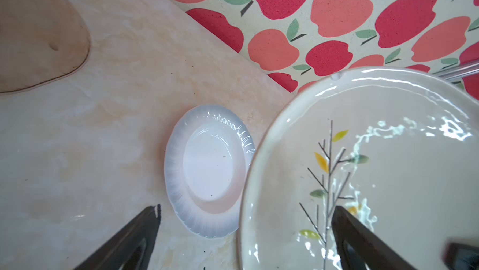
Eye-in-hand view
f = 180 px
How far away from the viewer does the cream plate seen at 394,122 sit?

13.6 cm.

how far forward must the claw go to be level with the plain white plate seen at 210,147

22.3 cm.

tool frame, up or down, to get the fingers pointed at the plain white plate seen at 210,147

Down.

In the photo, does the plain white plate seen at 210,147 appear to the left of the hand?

Yes.

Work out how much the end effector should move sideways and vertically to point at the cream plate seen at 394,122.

Right by 11.3 cm; up by 2.0 cm.

